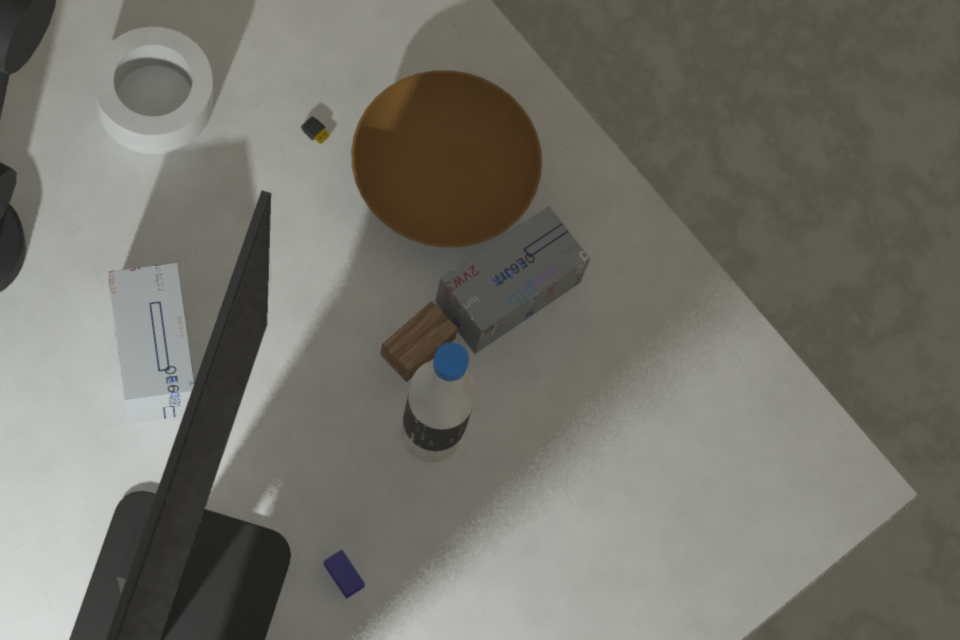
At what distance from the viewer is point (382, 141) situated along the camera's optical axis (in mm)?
2343

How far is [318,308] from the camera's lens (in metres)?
2.296

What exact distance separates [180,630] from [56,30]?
2.036 feet

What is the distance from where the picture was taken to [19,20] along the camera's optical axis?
1.928 metres

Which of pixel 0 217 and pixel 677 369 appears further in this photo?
pixel 677 369

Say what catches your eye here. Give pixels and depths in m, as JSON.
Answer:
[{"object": "plug", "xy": [315, 130], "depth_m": 2.345}, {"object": "block", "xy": [344, 574], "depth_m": 2.198}]

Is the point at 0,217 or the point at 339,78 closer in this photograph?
the point at 0,217

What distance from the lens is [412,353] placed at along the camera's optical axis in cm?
225.3

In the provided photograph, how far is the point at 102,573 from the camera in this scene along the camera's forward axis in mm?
2185

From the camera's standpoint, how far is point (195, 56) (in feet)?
7.599

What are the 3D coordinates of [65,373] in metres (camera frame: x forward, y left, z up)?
(2.252, 0.393, -0.051)

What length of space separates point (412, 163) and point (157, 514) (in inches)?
26.73

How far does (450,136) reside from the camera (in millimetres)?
2362

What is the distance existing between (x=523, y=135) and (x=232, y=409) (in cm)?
45.5

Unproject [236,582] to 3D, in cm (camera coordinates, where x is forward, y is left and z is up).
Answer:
(219.4, 22.5, -24.3)

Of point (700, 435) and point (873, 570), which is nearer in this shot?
point (700, 435)

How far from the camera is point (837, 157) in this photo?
10.954 feet

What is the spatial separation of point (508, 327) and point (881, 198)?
1.178 m
